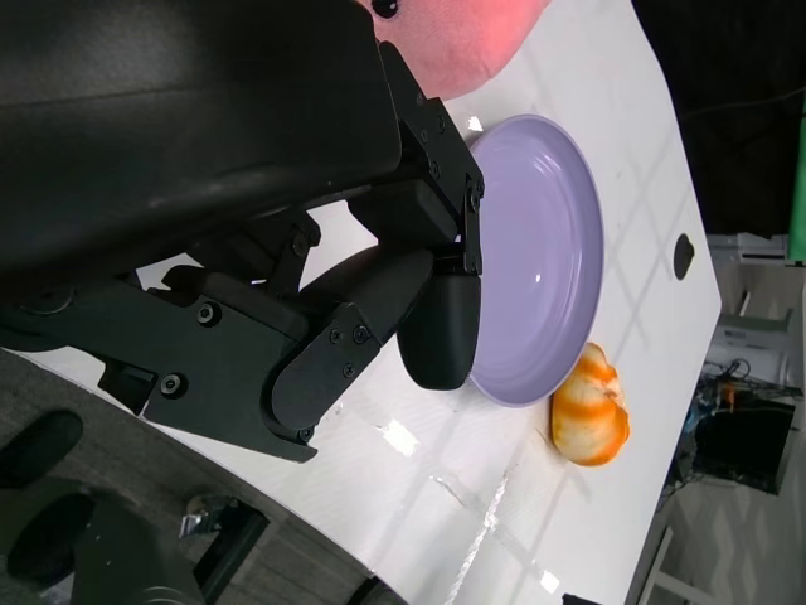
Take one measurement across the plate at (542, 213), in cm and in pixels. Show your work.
True size: about 20.1 cm
Edge pixels: (536, 400), (538, 116)
Size in the image = sqrt((538 - 536)^2 + (400 - 116)^2) = 284 px
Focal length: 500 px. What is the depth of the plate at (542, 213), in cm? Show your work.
Distance from the camera = focal length * true size / size in the image = 500 * 20.1 / 284 = 35.4 cm
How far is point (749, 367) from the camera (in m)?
2.511
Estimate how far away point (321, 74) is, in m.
0.077
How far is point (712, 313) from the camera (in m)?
0.757
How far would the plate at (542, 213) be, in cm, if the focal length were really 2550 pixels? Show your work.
Distance from the camera = focal length * true size / size in the image = 2550 * 20.1 / 284 = 180.5 cm
